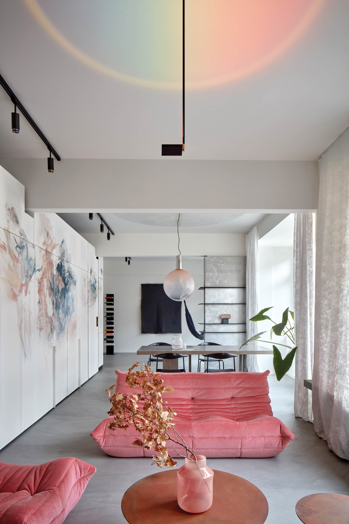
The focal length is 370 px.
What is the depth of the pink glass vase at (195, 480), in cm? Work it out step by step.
Edges: (196, 454), (194, 513)
Actual size: about 27.4 cm
Size in the image = sqrt((196 - 194)^2 + (513 - 454)^2) = 59 px
Distance from the camera = focal length * actual size / size in the image = 370 * 27.4 / 59 = 171.8 cm
